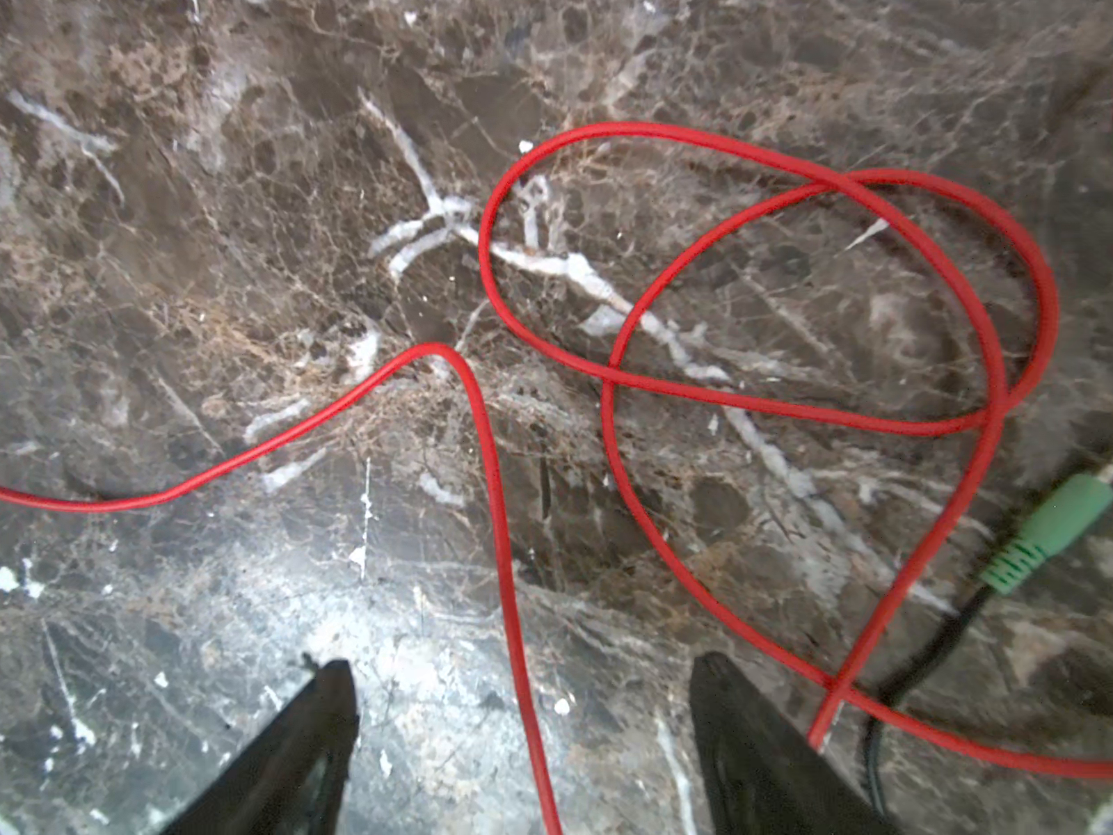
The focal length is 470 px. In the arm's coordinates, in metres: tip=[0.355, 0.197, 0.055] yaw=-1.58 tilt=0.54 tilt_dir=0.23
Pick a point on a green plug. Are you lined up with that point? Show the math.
Green plug: pixel (1080, 499)
Going straight down, the gripper lands at: (540, 603)
Offset right in the image ≈ 0.135 m
Offset up in the image ≈ 0.031 m
Image right, in the arm's axes = (cos(yaw), sin(yaw)) = (cos(-1.58), sin(-1.58)) = (-0.009, -1.000)
Image up, in the arm's axes = (-sin(yaw), cos(yaw)) = (1.000, -0.009)
Move = offset right × image right + offset up × image up = 0.135 × (-0.009, -1.000) + 0.031 × (1.000, -0.009) = (0.030, -0.135) m
New position = tip + move = (0.355, 0.197) + (0.030, -0.135) = (0.385, 0.062) m
Distance to move = √(0.030² + (-0.135)²) = 0.138 m
Lined up (within 0.02 m)? 0.138 ≥ 0.02, so no
